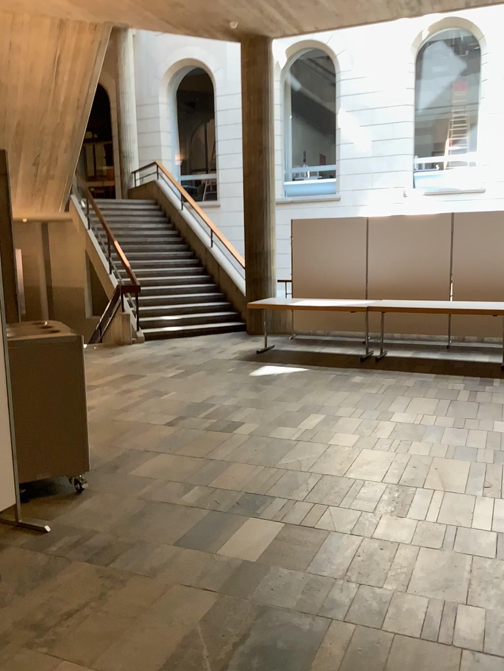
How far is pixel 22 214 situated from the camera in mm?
4901

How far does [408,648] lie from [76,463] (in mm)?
2383

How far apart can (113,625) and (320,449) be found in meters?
2.29

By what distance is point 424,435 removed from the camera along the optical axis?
4.69 m

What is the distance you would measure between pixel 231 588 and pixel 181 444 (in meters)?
2.05

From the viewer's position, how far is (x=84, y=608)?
8.59 ft

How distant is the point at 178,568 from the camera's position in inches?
115

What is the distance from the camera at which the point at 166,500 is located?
3.70 meters

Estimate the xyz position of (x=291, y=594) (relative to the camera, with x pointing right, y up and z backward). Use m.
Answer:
(0.17, -1.14, -2.68)

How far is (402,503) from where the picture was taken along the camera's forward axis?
140 inches

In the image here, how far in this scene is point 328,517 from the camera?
342 cm

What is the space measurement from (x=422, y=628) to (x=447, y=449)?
83.7 inches

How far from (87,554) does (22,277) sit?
272 centimetres

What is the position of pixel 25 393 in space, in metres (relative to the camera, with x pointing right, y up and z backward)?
(-1.32, -0.34, -3.53)

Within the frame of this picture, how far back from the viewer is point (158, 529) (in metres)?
3.33

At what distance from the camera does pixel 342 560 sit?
2956 mm

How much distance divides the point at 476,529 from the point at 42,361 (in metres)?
2.64

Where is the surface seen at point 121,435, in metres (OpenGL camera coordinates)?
(-1.06, -0.82, -4.94)
